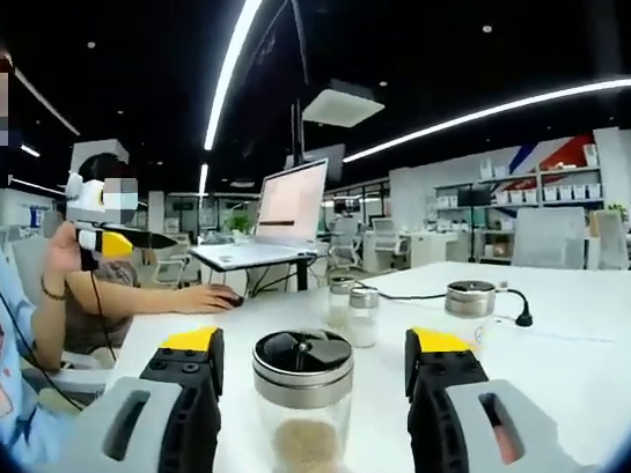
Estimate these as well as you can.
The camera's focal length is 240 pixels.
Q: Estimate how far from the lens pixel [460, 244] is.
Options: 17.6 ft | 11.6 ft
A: 11.6 ft
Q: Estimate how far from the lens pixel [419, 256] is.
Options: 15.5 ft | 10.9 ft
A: 10.9 ft
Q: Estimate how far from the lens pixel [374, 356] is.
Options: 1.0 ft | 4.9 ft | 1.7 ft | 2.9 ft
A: 1.0 ft
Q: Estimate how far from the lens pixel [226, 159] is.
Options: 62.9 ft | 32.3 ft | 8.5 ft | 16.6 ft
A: 16.6 ft
